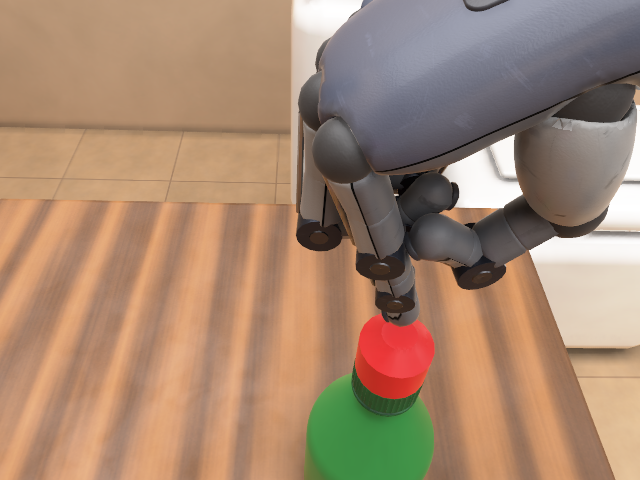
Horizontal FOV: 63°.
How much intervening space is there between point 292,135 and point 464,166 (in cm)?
38.8

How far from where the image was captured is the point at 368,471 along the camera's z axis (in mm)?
273

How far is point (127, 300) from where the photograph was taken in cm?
45.7

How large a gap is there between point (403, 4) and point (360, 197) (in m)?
0.05

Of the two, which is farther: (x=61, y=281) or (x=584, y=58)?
(x=61, y=281)

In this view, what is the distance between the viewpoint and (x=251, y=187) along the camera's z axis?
1.77 metres

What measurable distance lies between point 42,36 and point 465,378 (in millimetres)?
1783

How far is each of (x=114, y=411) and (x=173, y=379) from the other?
47mm

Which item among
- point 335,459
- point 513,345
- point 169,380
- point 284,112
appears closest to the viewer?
point 335,459

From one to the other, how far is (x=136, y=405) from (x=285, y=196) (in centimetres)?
137.7

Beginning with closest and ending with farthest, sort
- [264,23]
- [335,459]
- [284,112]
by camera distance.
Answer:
[335,459], [264,23], [284,112]

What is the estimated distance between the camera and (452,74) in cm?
11.3

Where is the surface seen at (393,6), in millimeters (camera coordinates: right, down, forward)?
(19, -59, 131)

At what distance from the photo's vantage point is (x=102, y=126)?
193.4 cm

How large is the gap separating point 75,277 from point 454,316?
34.3cm

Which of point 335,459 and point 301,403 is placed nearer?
point 335,459

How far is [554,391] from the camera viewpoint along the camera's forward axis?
416 mm

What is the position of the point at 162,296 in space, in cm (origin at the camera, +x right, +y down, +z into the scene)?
(-14.0, 5.0, 46.1)

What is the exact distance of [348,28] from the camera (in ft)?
0.46

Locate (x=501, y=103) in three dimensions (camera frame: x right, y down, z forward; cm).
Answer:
(4.0, -3.0, 11.3)

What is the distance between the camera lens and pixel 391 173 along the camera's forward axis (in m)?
0.13

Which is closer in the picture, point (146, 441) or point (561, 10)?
point (561, 10)

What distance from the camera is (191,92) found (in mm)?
1833
